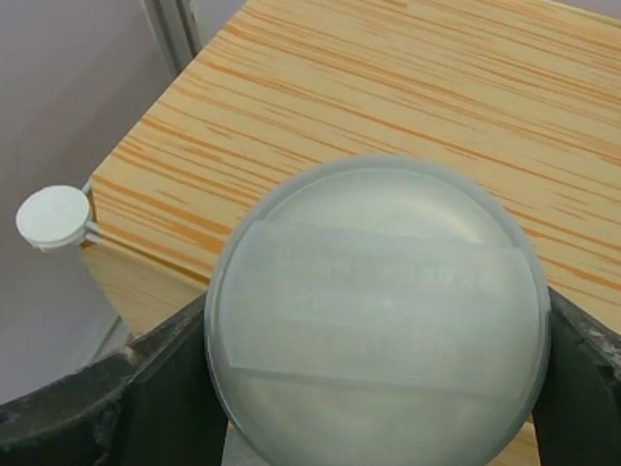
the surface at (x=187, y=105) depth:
377 mm
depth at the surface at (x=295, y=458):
115 mm
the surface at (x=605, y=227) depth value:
320 mm
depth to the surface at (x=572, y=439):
99 mm
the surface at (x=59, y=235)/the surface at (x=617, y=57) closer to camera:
The surface at (x=59, y=235)
